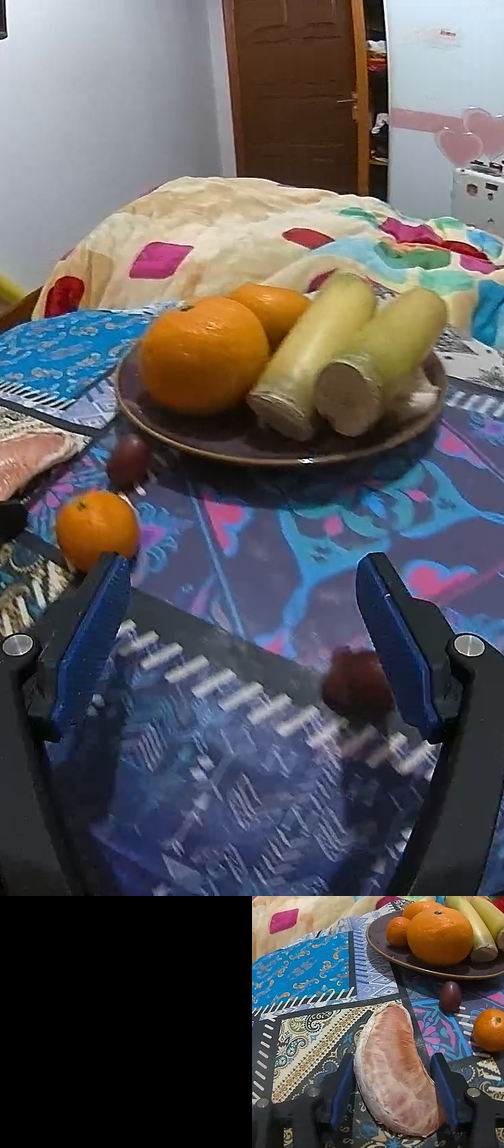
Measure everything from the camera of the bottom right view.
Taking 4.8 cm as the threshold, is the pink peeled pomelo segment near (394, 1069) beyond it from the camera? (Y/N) Y
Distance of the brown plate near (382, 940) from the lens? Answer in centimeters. The brown plate near (382, 940) is at a depth of 20.5 cm.
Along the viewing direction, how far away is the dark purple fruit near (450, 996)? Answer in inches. The distance from the camera to the dark purple fruit near (450, 996) is 5.6 in.
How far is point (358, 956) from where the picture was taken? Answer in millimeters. The distance between the lens and point (358, 956) is 211 mm.
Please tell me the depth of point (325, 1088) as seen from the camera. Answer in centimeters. The camera is separated from point (325, 1088) by 8.4 cm.
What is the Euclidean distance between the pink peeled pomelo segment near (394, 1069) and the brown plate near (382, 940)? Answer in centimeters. The pink peeled pomelo segment near (394, 1069) and the brown plate near (382, 940) sit about 16.4 cm from each other.
